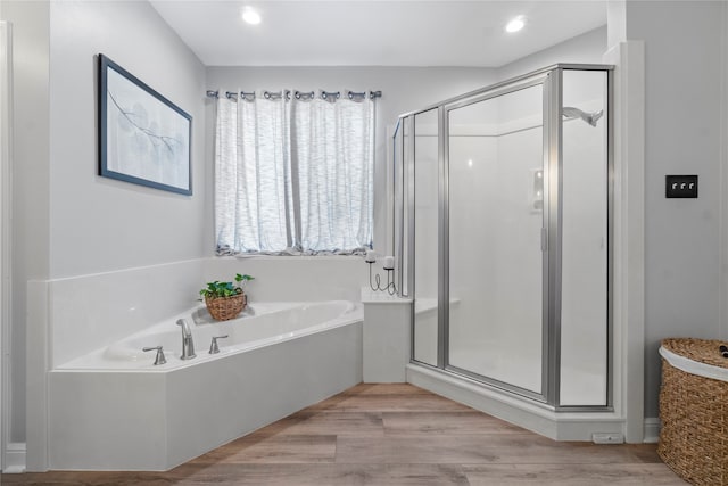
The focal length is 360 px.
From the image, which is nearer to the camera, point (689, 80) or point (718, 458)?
point (718, 458)

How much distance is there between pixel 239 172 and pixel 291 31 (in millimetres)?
1201

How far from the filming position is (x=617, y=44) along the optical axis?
1.83 meters

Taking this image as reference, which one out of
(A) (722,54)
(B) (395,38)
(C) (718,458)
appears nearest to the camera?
(C) (718,458)

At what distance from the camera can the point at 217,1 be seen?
7.57ft

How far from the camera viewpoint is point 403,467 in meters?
1.62

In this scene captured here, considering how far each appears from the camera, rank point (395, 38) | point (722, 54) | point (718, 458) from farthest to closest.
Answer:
point (395, 38) → point (722, 54) → point (718, 458)

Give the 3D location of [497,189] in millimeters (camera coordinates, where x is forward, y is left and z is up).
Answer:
(2467, -916, 367)

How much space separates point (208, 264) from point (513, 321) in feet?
8.24

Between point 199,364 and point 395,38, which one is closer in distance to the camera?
point 199,364

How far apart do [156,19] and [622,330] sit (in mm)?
3373

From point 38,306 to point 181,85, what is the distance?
190cm

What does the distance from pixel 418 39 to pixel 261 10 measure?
1155 millimetres

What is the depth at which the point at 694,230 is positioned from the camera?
183 centimetres

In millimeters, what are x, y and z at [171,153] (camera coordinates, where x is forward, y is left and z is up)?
(2570, 1377, 642)

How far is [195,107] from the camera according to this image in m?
3.00

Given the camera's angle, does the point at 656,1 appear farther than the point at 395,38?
No

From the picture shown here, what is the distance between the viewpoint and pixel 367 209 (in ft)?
10.5

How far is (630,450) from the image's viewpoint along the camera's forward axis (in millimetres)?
1764

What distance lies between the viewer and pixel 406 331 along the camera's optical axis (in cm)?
255

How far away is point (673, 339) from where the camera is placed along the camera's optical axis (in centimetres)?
177

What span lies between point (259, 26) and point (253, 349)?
7.29 feet

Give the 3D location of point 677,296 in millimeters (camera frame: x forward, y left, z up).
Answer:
(1833, -1596, -272)
